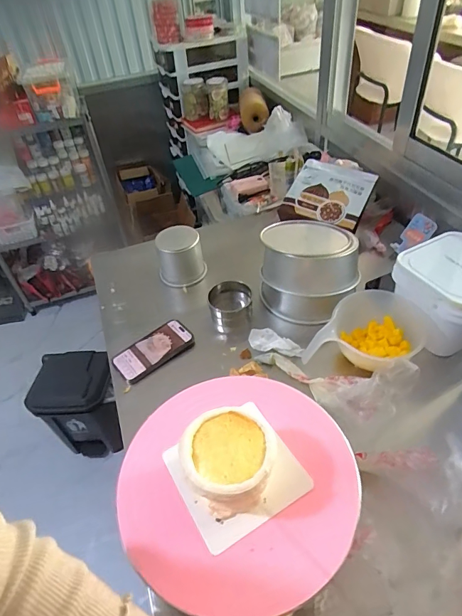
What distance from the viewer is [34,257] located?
1.796 meters

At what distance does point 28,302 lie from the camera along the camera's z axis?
6.198 feet

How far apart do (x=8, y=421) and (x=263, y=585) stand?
4.897 ft

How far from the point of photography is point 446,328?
2.223 ft

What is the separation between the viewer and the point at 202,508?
1.549 ft

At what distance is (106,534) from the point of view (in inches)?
51.07

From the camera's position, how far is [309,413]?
55.2 cm

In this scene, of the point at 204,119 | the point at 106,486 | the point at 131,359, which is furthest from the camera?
the point at 204,119

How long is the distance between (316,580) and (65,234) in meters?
1.657

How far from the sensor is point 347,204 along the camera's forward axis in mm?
965

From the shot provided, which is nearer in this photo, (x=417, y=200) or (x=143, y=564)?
(x=143, y=564)

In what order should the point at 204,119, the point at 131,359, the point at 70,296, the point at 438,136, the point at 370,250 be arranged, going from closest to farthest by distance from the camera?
the point at 131,359, the point at 370,250, the point at 204,119, the point at 70,296, the point at 438,136

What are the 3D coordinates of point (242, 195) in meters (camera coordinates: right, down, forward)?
(0.033, -0.330, 1.201)

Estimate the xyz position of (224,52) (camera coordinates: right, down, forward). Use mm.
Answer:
(-27, -1010, 1614)

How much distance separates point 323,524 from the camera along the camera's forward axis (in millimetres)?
455

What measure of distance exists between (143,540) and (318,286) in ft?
1.820

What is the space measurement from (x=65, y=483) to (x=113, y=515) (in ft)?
0.746

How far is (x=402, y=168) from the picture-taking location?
43.60 inches

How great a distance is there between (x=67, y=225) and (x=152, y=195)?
38.2cm

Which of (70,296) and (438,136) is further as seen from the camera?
(438,136)

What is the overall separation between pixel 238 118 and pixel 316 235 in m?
0.900

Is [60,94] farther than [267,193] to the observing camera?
Yes

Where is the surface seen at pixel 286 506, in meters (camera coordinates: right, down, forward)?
(0.064, 0.230, 0.473)
